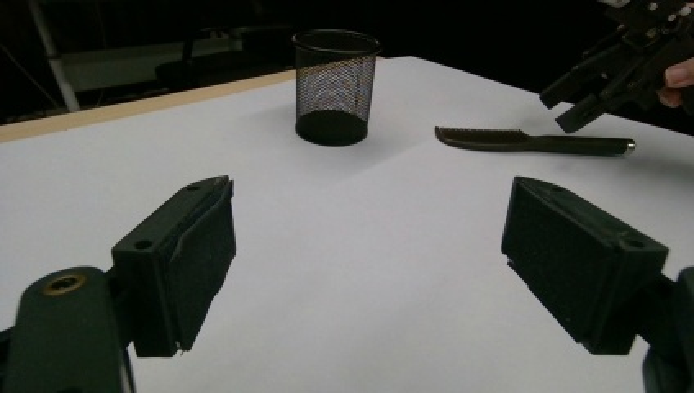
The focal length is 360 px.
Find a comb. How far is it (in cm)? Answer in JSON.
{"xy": [524, 141], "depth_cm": 40.4}
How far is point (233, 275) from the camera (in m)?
0.23
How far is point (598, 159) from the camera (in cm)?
40.8
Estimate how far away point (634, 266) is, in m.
0.07
